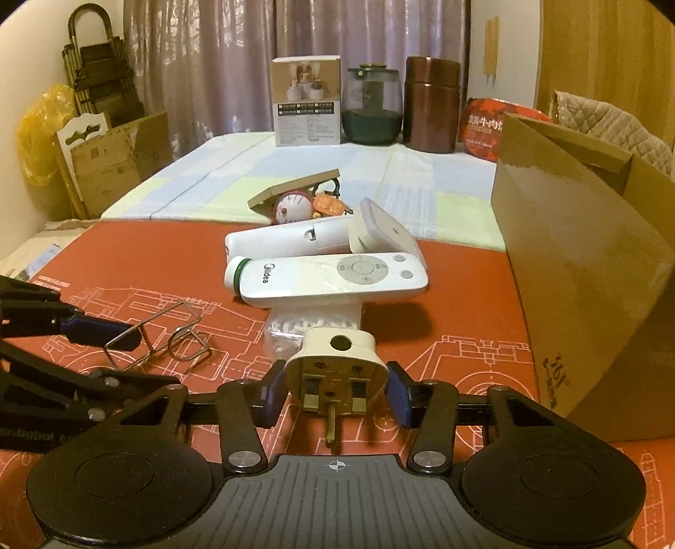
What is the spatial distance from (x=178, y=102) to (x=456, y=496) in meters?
1.936

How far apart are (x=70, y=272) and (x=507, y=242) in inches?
19.76

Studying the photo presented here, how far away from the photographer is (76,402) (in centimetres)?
8.3

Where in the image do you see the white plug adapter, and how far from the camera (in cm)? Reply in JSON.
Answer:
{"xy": [336, 368], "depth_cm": 12.1}

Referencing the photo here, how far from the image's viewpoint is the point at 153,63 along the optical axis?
47.87 inches

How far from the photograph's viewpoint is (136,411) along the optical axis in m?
0.070

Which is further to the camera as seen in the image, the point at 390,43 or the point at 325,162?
the point at 390,43

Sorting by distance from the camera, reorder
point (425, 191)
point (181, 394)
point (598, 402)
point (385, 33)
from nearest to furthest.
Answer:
point (181, 394) → point (598, 402) → point (425, 191) → point (385, 33)

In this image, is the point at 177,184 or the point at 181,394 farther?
the point at 177,184

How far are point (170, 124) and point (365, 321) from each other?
186.3cm

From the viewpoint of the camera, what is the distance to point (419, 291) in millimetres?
186

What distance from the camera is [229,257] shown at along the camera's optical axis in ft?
0.883

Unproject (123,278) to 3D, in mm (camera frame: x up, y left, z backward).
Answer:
(15, 218, -270)

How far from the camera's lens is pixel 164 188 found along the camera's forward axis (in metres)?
0.450

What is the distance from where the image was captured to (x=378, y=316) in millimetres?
228

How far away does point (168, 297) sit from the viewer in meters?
0.247

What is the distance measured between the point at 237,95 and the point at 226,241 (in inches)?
58.19

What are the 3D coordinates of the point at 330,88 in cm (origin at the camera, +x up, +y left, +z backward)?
(38.2, 1.3, -50.3)
